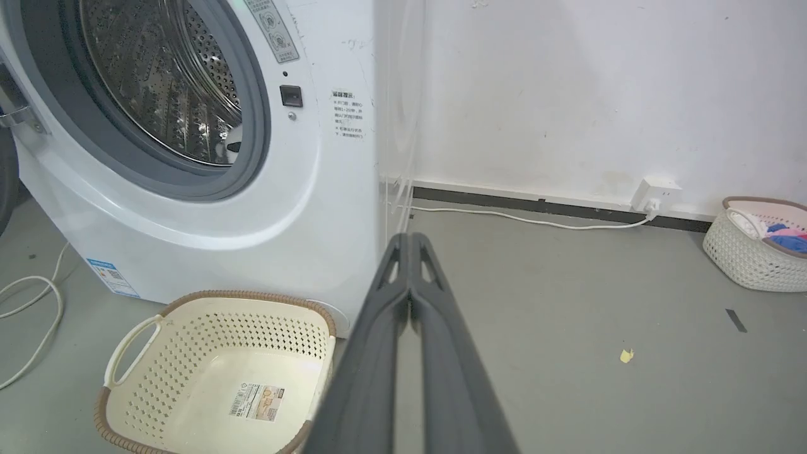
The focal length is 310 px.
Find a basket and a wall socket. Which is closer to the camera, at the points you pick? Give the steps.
Basket: at (217, 391), depth ≈ 52.9 cm
Wall socket: at (659, 188), depth ≈ 81.9 cm
Compare the depths: 52.9 < 81.9
Answer: basket
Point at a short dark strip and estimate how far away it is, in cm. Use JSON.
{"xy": [430, 194], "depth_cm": 97.4}
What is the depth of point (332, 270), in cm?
46.5
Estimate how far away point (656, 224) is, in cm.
91.8
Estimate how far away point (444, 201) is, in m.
0.982
